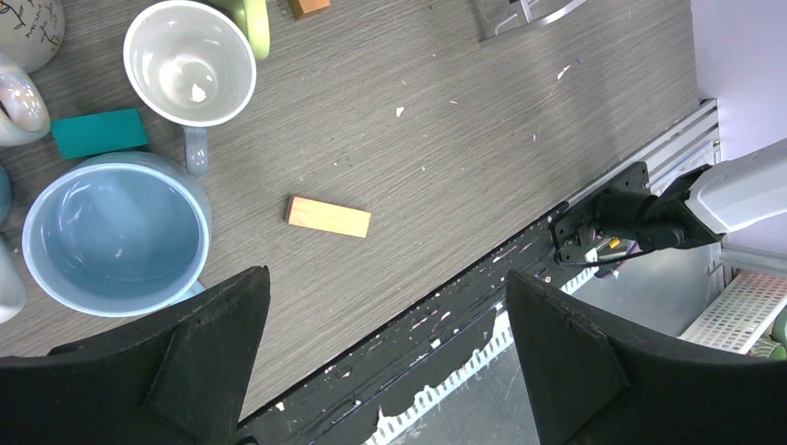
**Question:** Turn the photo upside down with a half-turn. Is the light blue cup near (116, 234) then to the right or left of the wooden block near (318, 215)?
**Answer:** right

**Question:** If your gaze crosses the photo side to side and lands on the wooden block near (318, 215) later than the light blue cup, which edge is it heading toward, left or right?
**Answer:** right

